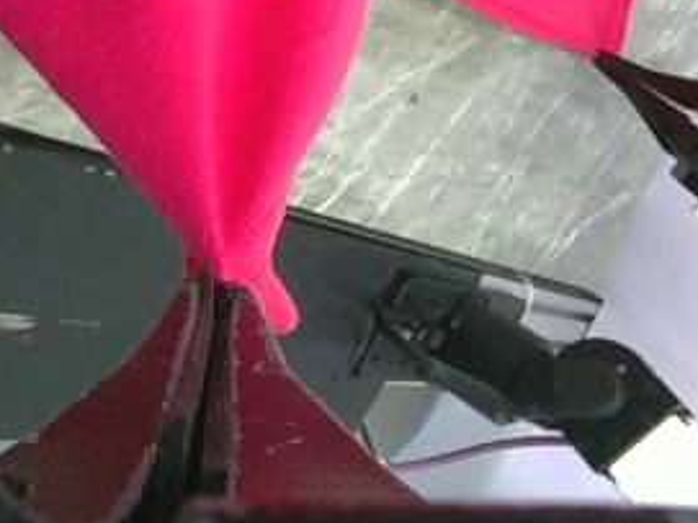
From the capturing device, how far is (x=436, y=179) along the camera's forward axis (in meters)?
0.580

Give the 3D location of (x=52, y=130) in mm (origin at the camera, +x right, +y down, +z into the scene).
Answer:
(-104, -46, 344)

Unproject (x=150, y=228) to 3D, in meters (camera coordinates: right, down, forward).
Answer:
(-0.081, -0.014, 0.408)

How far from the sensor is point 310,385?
579mm

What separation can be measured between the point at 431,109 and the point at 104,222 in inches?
8.48

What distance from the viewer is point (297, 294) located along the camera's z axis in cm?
52.2

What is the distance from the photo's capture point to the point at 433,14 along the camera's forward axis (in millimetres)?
492

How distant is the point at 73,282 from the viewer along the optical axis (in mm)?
385

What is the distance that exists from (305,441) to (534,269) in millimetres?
695

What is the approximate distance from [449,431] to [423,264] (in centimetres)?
19.1

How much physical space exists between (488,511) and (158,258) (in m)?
0.394

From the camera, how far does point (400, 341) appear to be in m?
0.606

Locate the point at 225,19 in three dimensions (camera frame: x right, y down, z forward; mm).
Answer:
(-19, -37, 150)

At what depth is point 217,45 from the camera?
0.489 ft

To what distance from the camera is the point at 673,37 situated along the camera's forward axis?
75.6 centimetres

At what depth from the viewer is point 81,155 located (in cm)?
35.9
